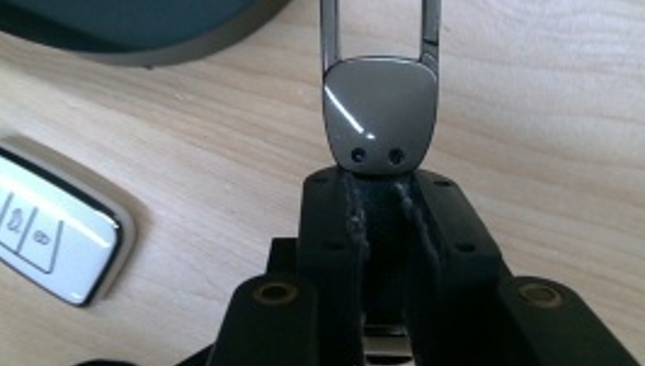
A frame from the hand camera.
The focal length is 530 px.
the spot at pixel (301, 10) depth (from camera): 7.6 inches
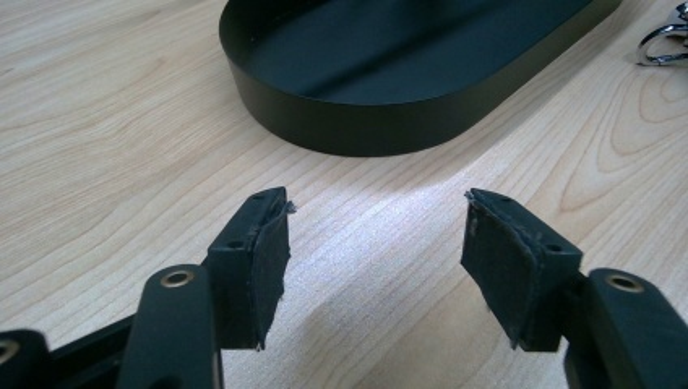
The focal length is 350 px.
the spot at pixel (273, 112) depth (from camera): 6.2 inches
